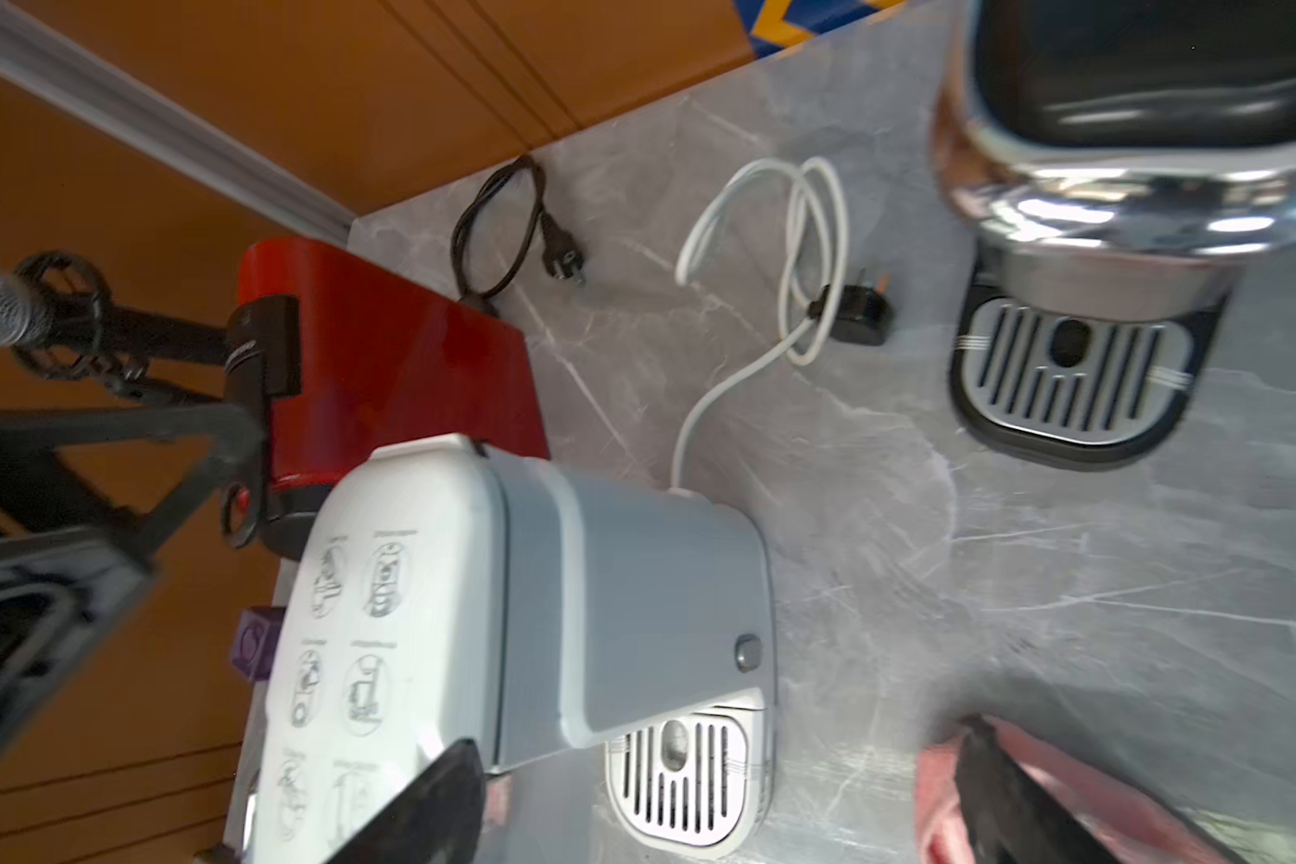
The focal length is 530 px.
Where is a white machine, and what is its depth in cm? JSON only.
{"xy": [530, 608], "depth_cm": 18.6}
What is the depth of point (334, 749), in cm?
17.1
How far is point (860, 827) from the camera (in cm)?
31.5
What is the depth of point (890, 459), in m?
0.351
